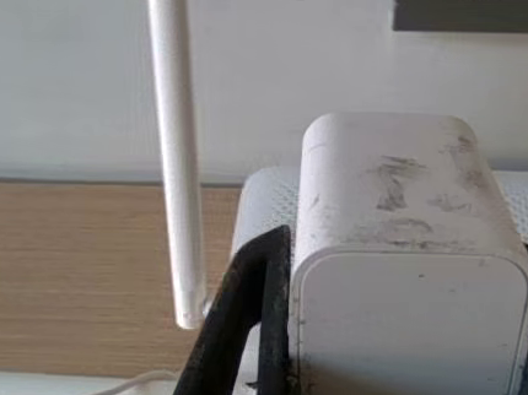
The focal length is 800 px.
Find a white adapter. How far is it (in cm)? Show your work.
Position in the image: (415, 277)
Edges: (289, 344), (526, 347)
Size in the image = √((526 − 289)² + (347 − 344)²) = 237 px
Real size ≈ 2.9 cm
Distance from the camera = focal length × real size / size in the image = 800 × 2.9 / 237 = 9.8 cm
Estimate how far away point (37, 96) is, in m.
0.405
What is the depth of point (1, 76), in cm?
39.8
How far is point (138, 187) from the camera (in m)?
0.438
